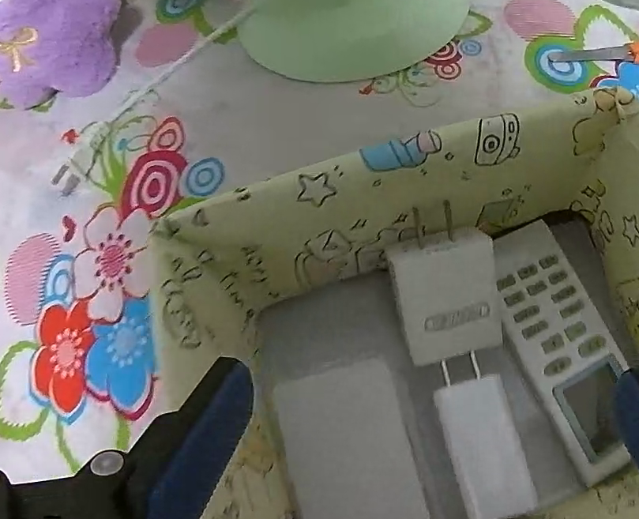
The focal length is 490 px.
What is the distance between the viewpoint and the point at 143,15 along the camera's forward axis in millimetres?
375

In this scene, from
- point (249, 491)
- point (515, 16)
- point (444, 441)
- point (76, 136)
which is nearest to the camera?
point (249, 491)

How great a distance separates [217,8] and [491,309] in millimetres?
324

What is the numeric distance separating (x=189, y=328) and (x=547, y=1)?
335 millimetres

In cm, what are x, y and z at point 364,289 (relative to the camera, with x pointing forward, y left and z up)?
(23.3, -2.2, -1.5)

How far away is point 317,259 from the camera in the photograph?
195mm

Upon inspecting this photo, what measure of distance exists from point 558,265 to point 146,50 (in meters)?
0.342

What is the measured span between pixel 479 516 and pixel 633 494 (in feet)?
0.189

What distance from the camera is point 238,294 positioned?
212mm

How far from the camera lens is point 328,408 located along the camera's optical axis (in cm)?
19.0

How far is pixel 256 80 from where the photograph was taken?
1.033 feet

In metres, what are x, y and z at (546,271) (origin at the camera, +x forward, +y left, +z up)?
(0.201, -0.102, -0.006)

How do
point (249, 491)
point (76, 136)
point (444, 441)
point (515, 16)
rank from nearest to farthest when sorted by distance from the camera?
point (249, 491), point (444, 441), point (515, 16), point (76, 136)

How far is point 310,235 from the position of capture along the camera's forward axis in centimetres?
17.9

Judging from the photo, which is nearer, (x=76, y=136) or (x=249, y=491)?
(x=249, y=491)

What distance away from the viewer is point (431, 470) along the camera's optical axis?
0.173 metres

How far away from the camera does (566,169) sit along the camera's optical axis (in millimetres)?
179

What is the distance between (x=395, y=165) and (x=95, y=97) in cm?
29.6

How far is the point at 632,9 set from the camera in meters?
0.286

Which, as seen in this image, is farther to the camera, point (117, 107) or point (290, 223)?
point (117, 107)

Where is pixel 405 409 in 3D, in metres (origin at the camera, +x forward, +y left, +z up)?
(0.184, -0.032, -0.060)

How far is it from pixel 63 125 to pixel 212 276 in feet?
0.821
